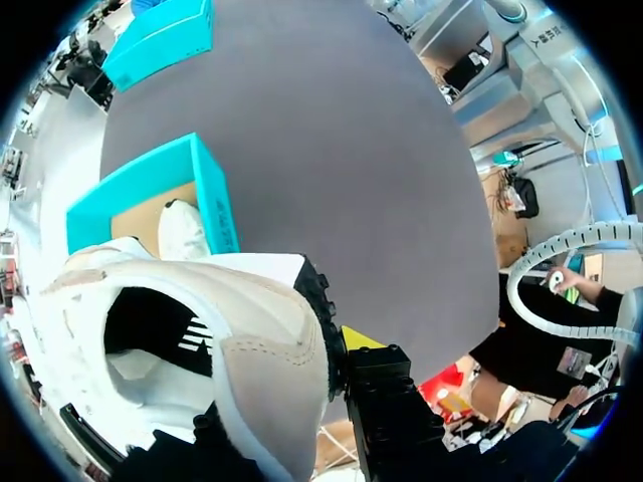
Given pixel (497, 270) and pixel (328, 423), the farther one from the lens is pixel (497, 270).
Pixel (328, 423) lies at a distance from pixel (385, 280) of about 36.7 centimetres.
Pixel (401, 202) sits deeper in the scene than pixel (171, 211), by 14.4 centimetres.
